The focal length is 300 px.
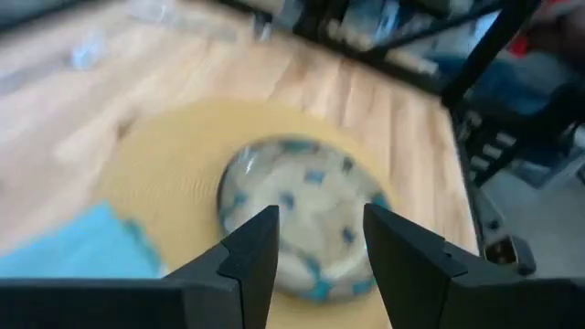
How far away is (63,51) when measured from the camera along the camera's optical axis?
435 mm

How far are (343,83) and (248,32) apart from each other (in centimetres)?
24.1

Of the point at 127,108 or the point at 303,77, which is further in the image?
the point at 303,77

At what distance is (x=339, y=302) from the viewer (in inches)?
11.95

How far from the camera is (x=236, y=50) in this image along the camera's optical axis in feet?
1.920

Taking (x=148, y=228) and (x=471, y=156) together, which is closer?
(x=148, y=228)

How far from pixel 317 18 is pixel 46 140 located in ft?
1.820

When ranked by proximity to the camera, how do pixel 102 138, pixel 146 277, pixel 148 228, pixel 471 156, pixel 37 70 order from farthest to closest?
pixel 471 156
pixel 37 70
pixel 102 138
pixel 148 228
pixel 146 277

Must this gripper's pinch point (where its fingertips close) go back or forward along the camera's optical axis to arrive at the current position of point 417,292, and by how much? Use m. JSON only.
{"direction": "back", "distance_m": 0.041}

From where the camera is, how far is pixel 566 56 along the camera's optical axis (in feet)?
3.628

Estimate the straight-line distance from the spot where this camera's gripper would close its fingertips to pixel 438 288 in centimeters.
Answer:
5.3

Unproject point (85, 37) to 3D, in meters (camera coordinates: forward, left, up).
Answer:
(0.473, 0.339, 0.211)

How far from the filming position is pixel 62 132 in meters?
0.342

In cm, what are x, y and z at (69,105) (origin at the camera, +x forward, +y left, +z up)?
(37.2, 28.6, 7.8)

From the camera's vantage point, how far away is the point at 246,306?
6.2 cm

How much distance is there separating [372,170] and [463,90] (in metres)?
0.377

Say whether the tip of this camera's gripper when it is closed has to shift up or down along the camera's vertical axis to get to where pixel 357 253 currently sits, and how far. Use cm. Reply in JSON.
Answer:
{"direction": "down", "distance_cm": 7.8}

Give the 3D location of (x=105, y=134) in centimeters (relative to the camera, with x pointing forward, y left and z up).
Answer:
(35.8, 23.1, 4.0)

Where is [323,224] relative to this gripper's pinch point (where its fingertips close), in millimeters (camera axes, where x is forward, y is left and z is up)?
(242, -23, -49)

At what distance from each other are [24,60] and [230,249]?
0.511 meters

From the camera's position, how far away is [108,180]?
0.319m

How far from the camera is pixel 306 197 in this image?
1.221 feet

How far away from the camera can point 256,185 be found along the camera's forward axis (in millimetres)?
359

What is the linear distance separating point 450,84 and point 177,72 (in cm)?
58.2

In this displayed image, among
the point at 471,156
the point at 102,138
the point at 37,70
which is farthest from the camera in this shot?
the point at 471,156

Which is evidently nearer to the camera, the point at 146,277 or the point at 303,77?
the point at 146,277

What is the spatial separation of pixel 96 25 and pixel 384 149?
0.539 m
